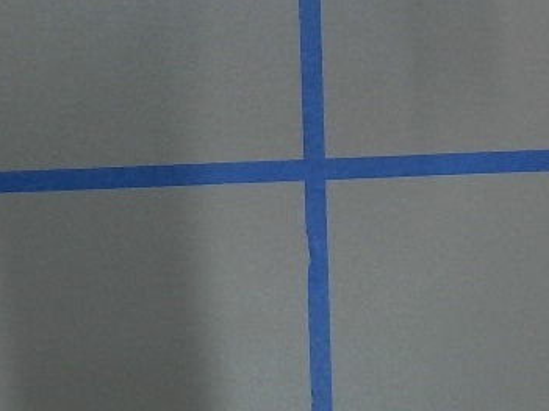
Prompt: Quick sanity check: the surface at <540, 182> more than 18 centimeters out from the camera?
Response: Yes

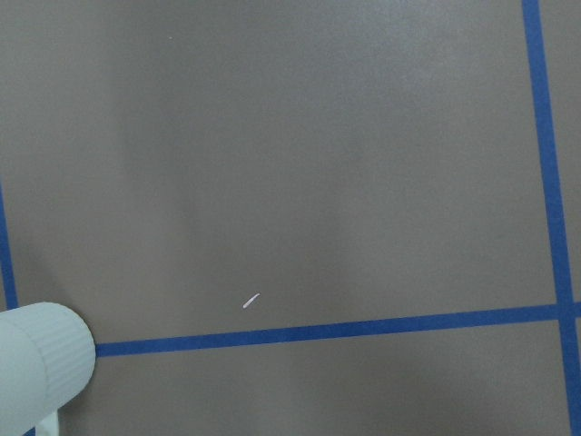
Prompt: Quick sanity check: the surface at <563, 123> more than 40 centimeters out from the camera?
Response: No

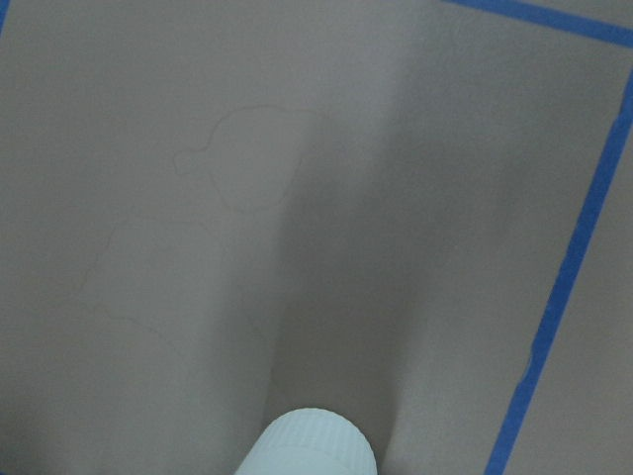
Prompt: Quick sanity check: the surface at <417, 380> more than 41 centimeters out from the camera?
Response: No

